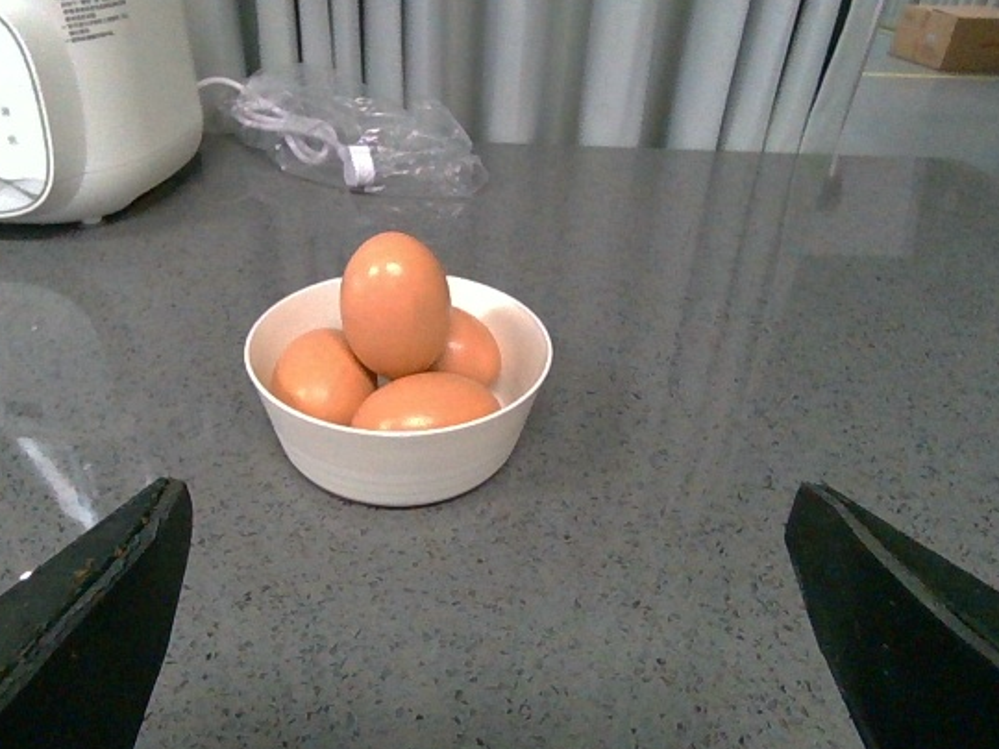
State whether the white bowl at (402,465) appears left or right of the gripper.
left
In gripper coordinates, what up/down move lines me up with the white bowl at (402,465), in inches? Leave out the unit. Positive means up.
-3.7
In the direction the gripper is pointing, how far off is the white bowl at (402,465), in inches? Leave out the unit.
4.7
